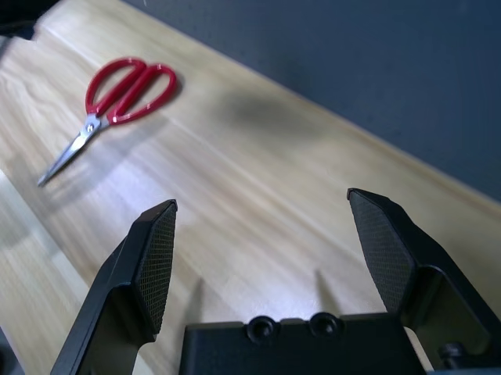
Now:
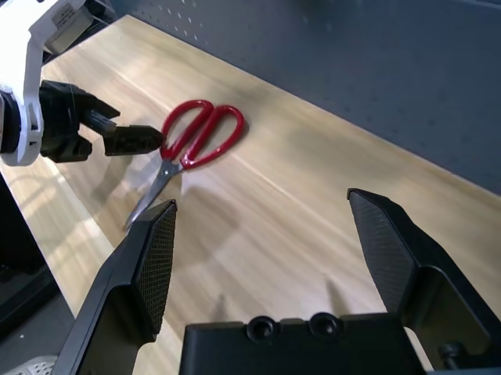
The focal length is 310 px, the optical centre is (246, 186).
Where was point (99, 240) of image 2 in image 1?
[9, 195]
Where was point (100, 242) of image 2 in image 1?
[11, 197]
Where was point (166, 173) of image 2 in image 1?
[90, 128]
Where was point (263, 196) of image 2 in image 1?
[191, 154]
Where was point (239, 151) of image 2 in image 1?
[170, 109]
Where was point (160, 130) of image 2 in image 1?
[88, 86]
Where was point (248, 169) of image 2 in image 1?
[178, 128]
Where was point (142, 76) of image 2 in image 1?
[73, 32]
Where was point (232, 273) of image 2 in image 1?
hidden
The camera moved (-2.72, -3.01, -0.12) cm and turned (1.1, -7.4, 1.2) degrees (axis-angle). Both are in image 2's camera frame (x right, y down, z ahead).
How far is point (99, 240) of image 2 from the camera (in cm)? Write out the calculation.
Same point in image 1: (9, 195)
Lens distortion: small
Corrected for the turn = (9, 195) rotated by (-1.1, 7.4, -1.2) degrees = (67, 204)
Shift in y = 204 - 240 = -36 px
Pixels from centre = 204 - 186 = 18 px
Depth = (focal length * move down - pixels from centre * move ahead) / shift = (310 * (-3.01) - 18 * (-0.12)) / (-36) = (-933.1 - (-2.16)) / (-36) = -930.94 / (-36) = 25.9 cm
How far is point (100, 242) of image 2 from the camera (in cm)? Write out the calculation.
Same point in image 1: (11, 197)
Lens distortion: small
Corrected for the turn = (11, 197) rotated by (-1.1, 7.4, -1.2) degrees = (69, 206)
Shift in y = 206 - 242 = -36 px
Pixels from centre = 206 - 186 = 20 px
Depth = (focal length * move down - pixels from centre * move ahead) / shift = (310 * (-3.01) - 20 * (-0.12)) / (-36) = (-933.1 - (-2.4)) / (-36) = -930.7 / (-36) = 25.9 cm
